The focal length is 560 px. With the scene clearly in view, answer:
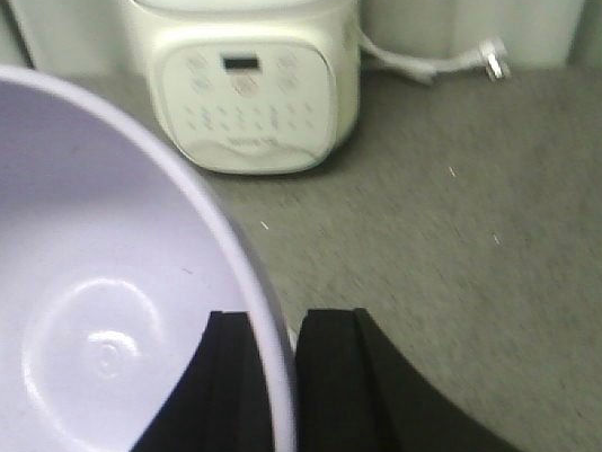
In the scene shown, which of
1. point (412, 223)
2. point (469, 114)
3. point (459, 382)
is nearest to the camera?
point (459, 382)

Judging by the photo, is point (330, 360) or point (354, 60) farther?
point (354, 60)

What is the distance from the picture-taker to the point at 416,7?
0.606 metres

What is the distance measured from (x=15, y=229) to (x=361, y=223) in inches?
15.32

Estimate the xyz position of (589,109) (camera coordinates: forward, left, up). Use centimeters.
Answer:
(62.0, -31.5, 12.8)

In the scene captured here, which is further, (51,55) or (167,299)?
(51,55)

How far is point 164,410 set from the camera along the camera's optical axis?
8.0 cm

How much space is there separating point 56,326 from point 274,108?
0.340 metres

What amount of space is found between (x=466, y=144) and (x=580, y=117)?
135 mm

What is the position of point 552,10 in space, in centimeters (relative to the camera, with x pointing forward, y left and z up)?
(60.7, -27.3, 23.4)

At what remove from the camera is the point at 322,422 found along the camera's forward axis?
0.082 meters

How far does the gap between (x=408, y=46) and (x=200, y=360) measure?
610mm

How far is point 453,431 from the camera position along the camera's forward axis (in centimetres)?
7.4

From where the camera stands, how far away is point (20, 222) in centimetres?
15.1

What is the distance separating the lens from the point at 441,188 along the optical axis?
1.788 feet

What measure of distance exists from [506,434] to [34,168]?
0.353 metres

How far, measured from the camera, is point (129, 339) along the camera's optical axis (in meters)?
0.156

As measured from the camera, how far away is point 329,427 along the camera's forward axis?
0.081 m

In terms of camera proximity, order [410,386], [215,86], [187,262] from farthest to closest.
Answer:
[215,86], [187,262], [410,386]

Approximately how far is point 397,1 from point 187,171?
566 mm

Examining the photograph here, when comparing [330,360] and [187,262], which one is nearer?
[330,360]

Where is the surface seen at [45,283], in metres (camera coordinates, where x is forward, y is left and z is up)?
(0.157, 0.072, -0.016)

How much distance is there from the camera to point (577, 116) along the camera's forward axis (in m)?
0.613
